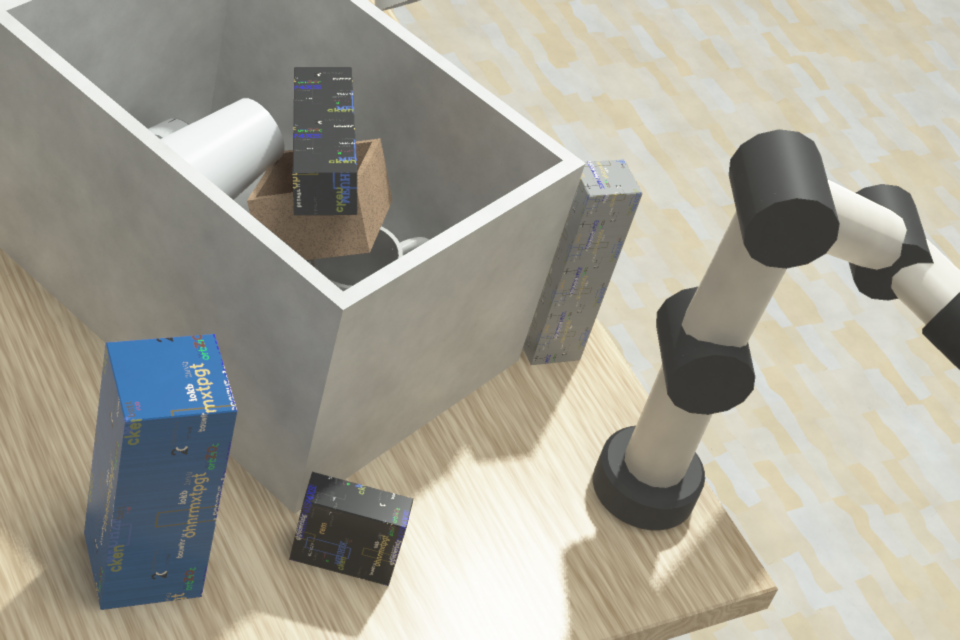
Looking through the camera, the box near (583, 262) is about 1.48 meters away.
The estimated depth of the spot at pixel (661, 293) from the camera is 2.89 meters.
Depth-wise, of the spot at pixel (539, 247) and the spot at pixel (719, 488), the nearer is the spot at pixel (539, 247).
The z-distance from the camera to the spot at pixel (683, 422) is 1.40 meters.
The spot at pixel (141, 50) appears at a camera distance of 1.54 meters.
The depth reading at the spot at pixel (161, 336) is 1.42 meters.
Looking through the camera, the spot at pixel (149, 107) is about 1.60 meters away.
